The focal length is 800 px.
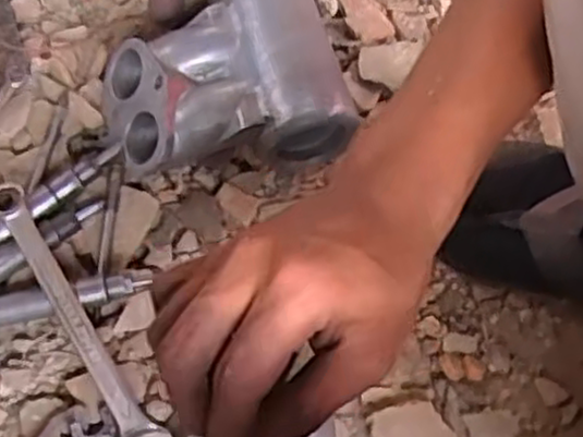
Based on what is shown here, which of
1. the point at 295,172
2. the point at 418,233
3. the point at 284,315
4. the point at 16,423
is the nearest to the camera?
the point at 284,315

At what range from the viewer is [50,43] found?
595mm

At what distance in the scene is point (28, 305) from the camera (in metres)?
0.510

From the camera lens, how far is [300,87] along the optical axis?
0.521m

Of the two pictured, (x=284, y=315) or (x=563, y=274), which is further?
(x=563, y=274)

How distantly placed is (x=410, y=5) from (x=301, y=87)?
19.7 centimetres

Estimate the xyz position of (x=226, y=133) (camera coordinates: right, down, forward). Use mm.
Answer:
(-45, -58, 539)

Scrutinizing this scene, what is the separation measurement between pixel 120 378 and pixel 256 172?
0.569ft

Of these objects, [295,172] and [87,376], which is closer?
[87,376]

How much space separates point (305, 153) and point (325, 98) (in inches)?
2.13

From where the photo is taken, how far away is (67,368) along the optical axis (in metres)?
0.518

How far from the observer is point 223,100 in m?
0.540

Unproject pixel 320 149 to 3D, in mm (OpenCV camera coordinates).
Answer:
(20, -48, 563)

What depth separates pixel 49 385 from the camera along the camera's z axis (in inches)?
20.17

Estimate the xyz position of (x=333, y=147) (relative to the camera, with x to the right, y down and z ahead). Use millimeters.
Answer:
(29, -50, 564)

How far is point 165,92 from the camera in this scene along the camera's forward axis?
537 millimetres

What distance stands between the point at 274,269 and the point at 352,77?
0.356 metres

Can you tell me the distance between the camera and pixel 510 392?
0.531 m

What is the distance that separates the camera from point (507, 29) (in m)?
0.350

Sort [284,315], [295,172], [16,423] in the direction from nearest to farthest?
[284,315] → [16,423] → [295,172]

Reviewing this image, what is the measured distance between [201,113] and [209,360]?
271 mm

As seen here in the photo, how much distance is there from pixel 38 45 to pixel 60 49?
0.081 ft

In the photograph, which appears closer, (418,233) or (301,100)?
(418,233)
